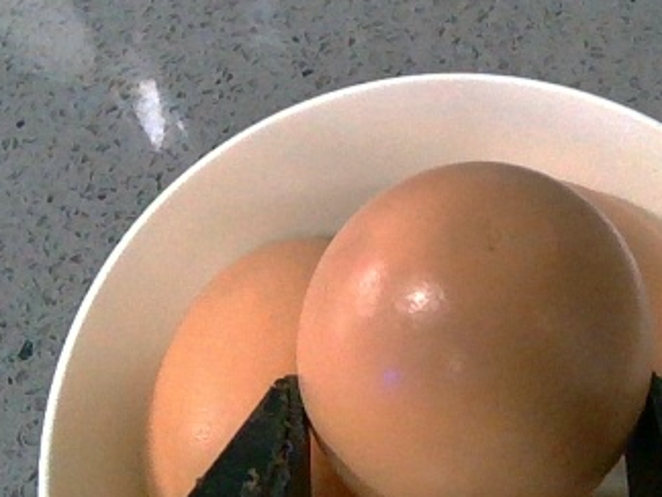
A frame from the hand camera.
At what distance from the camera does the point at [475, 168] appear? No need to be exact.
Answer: Depth: 93 millimeters.
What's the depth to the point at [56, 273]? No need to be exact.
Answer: Depth: 191 millimeters.
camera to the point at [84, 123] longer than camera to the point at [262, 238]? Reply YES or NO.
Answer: YES
